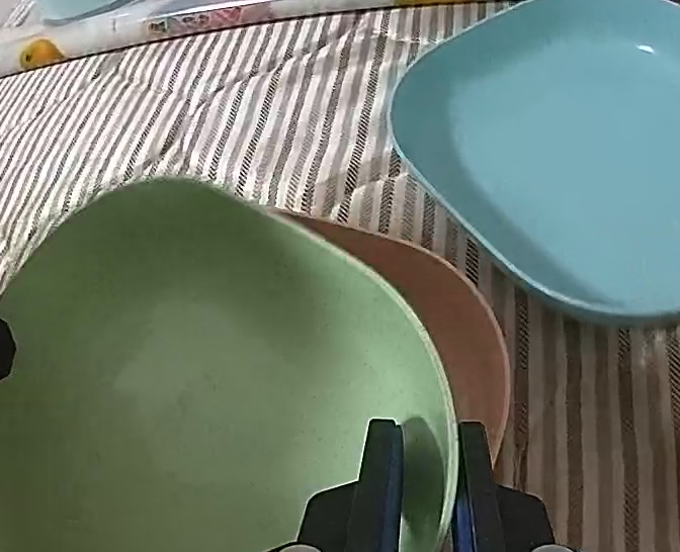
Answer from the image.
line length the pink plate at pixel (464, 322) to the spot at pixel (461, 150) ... 9.2 cm
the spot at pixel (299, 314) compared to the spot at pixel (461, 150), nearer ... The spot at pixel (299, 314)
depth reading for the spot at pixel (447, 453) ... 10.5 cm
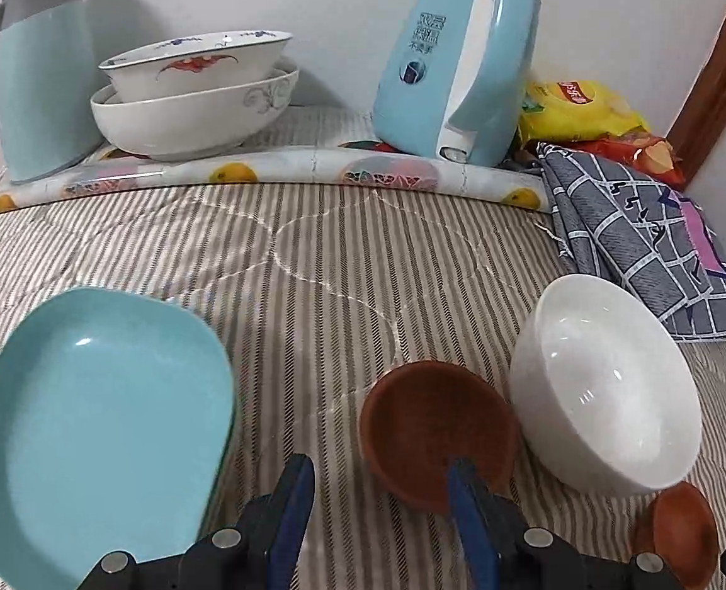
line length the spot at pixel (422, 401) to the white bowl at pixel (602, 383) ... 11.7 cm
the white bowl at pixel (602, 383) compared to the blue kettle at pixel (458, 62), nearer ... The white bowl
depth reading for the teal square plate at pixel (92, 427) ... 14.1 cm
